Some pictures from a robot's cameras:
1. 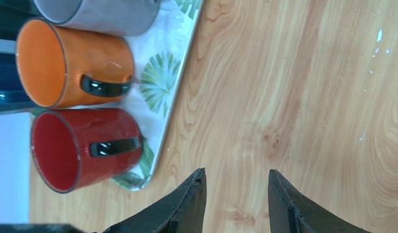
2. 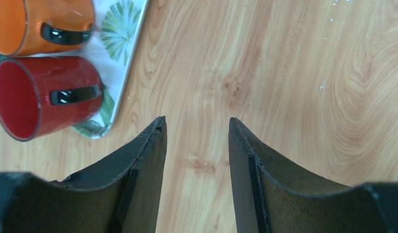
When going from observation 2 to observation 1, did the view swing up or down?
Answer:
up
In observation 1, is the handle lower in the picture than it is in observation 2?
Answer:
yes
